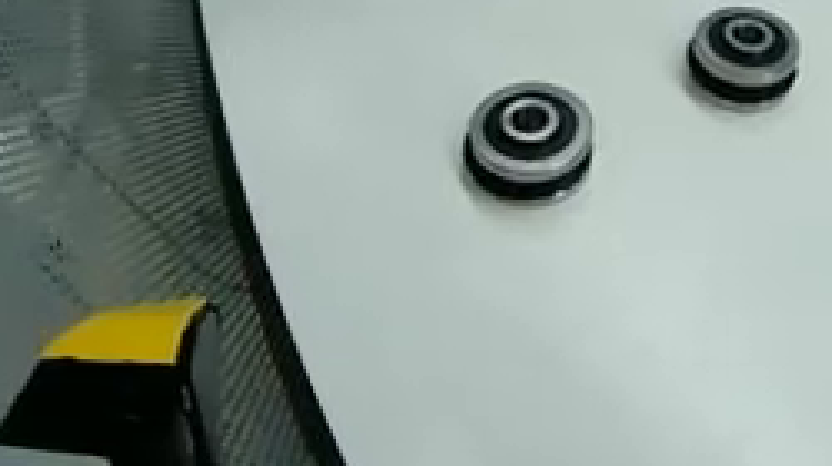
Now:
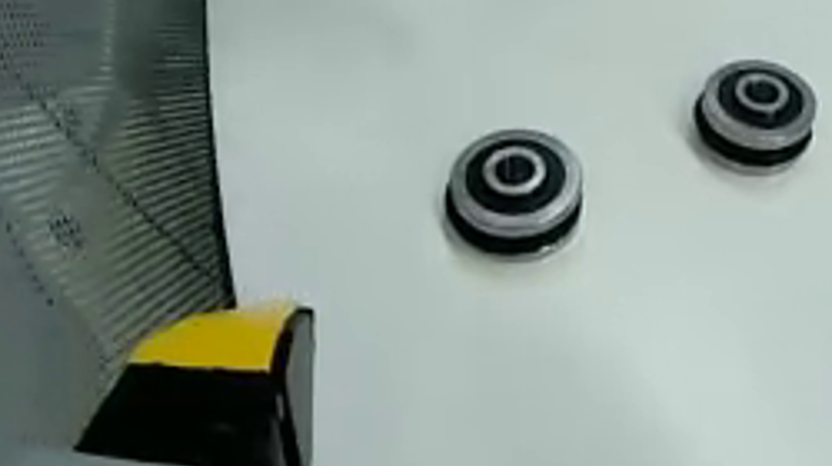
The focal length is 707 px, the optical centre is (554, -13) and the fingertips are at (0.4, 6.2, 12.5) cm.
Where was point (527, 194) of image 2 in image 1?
[543, 141]
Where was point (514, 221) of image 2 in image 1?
[532, 167]
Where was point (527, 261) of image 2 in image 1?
[546, 205]
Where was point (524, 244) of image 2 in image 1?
[542, 189]
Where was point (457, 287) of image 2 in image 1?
[482, 235]
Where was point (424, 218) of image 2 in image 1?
[442, 169]
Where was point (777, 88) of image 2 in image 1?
[762, 30]
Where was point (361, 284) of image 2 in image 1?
[387, 240]
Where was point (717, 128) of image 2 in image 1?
[709, 68]
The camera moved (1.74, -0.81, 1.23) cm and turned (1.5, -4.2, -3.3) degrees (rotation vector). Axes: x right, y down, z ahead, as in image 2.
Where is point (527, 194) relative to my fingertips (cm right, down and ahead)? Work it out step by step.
Same point in image 1: (543, 141)
Lens distortion: small
Corrected for the turn = (543, 141) rotated by (-1.5, 4.2, 3.3) degrees = (585, 161)
Parallax in x = 585 - 527 = 58 px
Pixels from centre = 585 - 554 = 31 px
Depth = (focal length * move right - pixels from centre * move ahead) / parallax = (707 * 1.74 - 31 * 1.23) / 58 = (1230.18 - 38.13) / 58 = 1192.05 / 58 = 20.6 cm
Right of the camera ≈ -0.8 cm
Down from the camera ≈ 6.2 cm
From the fingertips = (right, down, depth) - fingertips = (-0.8, 6.2, 20.6) - (0.4, 6.2, 12.5) = (-1.2, 0.0, 8.1) cm
Is that point where the fingertips would close? no
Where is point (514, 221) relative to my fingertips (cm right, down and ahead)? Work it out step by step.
Same point in image 1: (532, 167)
Lens distortion: small
Corrected for the turn = (532, 167) rotated by (-1.5, 4.2, 3.3) degrees = (573, 187)
Parallax in x = 573 - 514 = 59 px
Pixels from centre = 573 - 554 = 19 px
Depth = (focal length * move right - pixels from centre * move ahead) / parallax = (707 * 1.74 - 19 * 1.23) / 59 = (1230.18 - 23.37) / 59 = 1206.81 / 59 = 20.5 cm
Right of the camera ≈ -1.2 cm
Down from the camera ≈ 7.1 cm
From the fingertips = (right, down, depth) - fingertips = (-1.2, 7.1, 20.5) - (0.4, 6.2, 12.5) = (-1.6, 0.9, 8.0) cm
Is that point where the fingertips would close? no
